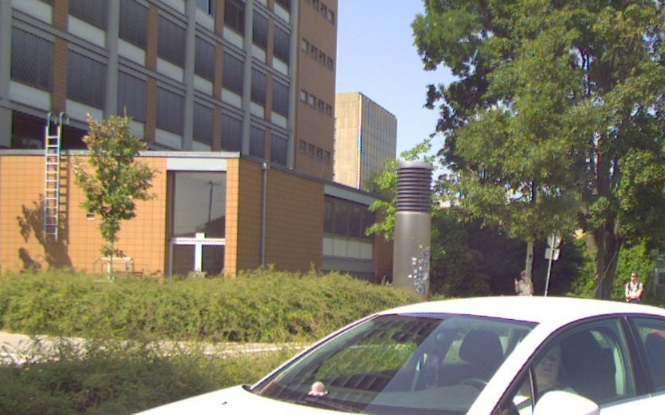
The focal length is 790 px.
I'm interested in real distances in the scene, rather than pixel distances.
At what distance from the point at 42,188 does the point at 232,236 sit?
7.03 metres

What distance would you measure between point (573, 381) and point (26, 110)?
107ft

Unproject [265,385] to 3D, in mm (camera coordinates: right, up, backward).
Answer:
(-357, -906, -4128)

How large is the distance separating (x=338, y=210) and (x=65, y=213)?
35.9 ft

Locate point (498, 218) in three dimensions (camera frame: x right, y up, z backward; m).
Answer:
(2.82, -0.19, -13.49)

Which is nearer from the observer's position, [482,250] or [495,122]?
[495,122]

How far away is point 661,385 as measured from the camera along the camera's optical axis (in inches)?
151

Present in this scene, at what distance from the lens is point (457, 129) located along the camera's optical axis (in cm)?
1330

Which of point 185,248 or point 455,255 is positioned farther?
point 455,255

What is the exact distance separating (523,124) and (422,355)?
9.48m

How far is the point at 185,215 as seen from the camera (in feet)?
88.9

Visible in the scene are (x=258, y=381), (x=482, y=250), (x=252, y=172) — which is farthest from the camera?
(x=482, y=250)

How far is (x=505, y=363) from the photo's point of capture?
3244mm

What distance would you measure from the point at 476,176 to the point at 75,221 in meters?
17.4

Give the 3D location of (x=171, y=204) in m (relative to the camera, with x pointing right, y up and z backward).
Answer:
(-5.25, 0.07, -26.10)

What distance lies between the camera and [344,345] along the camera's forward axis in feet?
14.0

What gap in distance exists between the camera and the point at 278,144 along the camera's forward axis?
5610cm

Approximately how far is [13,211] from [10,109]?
672 centimetres

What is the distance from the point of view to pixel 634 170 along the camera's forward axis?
2956 cm

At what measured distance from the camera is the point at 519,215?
12911 millimetres

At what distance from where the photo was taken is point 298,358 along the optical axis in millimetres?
4260

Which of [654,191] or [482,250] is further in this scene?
[482,250]

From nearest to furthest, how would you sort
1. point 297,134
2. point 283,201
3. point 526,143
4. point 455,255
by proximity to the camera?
1. point 526,143
2. point 283,201
3. point 455,255
4. point 297,134
